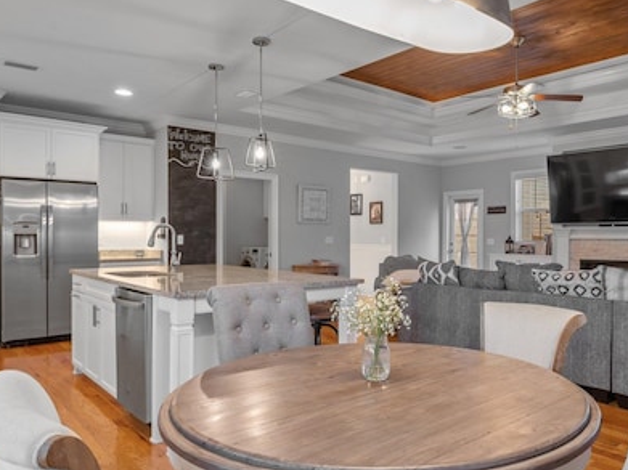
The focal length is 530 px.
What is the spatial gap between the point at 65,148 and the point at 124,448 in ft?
13.6

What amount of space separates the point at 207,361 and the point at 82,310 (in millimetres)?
1802

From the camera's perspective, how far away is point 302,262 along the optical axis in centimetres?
771

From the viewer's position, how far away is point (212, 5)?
352 cm

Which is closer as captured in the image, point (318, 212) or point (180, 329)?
point (180, 329)

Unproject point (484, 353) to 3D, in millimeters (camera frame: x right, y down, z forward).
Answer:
(620, 432, 1861)

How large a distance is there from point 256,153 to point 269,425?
2706 millimetres

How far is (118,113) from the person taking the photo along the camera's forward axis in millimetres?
6679

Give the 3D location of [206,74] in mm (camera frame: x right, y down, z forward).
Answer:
(-920, -1413, 4929)

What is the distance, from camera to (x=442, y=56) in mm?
5306

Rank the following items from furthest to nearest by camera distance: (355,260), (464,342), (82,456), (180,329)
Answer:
1. (355,260)
2. (464,342)
3. (180,329)
4. (82,456)

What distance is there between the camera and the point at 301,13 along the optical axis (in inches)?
137

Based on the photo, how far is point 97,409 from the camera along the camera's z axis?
12.5ft

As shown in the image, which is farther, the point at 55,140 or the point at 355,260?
the point at 355,260

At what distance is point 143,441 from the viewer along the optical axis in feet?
10.6

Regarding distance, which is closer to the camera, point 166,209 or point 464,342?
point 464,342

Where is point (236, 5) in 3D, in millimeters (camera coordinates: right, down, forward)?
(-464, -1438, 3486)

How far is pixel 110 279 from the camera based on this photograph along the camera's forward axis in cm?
383

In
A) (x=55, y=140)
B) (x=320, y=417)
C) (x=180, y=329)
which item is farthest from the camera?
(x=55, y=140)

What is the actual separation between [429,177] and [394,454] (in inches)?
346

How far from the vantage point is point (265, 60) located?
444cm

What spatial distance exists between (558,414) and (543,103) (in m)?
5.88

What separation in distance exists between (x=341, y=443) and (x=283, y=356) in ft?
2.66
